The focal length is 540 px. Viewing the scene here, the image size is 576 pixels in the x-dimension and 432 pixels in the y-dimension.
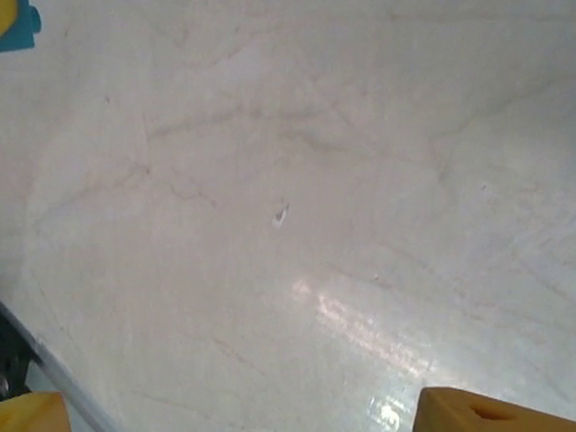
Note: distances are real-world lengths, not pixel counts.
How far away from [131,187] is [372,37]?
154mm

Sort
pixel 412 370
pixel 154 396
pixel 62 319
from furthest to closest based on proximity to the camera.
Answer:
pixel 62 319, pixel 154 396, pixel 412 370

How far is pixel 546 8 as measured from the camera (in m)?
0.18

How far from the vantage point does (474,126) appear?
0.19 meters

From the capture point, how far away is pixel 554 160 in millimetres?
178

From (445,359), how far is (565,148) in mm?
82

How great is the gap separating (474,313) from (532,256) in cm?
2.8

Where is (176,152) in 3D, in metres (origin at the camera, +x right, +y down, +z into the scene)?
(-0.057, -0.032, 0.273)

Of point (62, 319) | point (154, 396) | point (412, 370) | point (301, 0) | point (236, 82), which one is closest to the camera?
point (412, 370)

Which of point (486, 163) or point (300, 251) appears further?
point (300, 251)

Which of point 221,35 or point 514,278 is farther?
point 221,35

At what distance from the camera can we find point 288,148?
0.769ft

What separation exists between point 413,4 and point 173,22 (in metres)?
0.13

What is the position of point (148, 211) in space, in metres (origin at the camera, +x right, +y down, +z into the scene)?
(-0.076, -0.002, 0.287)

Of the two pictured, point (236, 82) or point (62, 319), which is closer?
point (236, 82)

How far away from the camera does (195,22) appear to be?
0.26 metres

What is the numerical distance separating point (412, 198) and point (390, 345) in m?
0.06

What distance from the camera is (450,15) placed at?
0.19 m

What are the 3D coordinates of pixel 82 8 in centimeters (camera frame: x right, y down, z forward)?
(-12.3, -12.5, 31.3)

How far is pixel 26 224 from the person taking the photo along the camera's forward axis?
0.36 meters

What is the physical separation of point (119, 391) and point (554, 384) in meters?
0.23

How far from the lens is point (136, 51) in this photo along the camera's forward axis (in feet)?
0.94

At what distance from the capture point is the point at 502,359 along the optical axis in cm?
19.0
